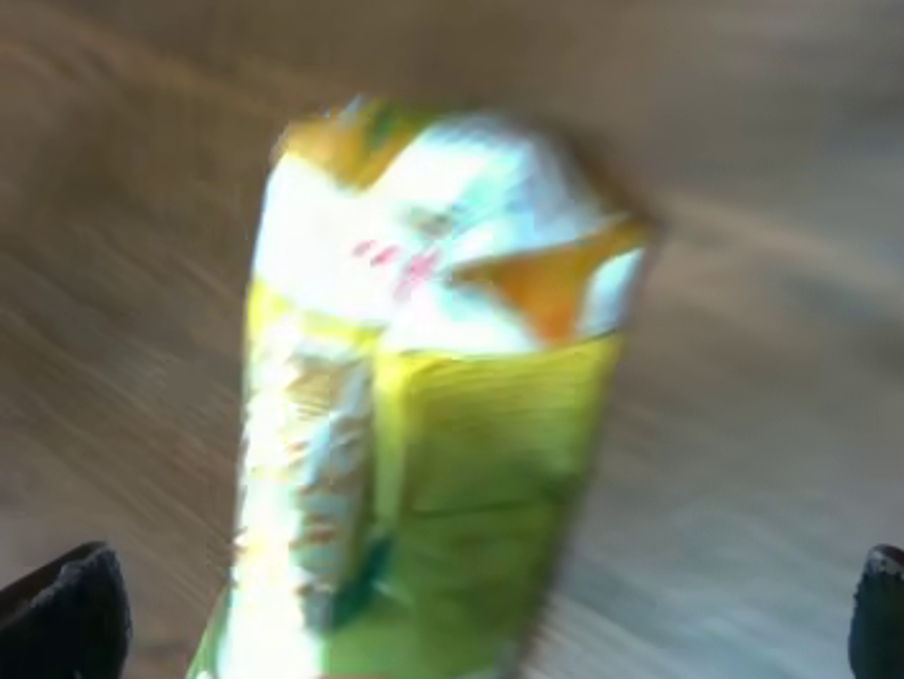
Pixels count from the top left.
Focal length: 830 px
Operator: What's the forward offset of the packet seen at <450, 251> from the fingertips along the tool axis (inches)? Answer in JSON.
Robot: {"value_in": 1.7}
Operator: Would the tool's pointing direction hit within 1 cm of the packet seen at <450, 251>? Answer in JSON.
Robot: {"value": false}
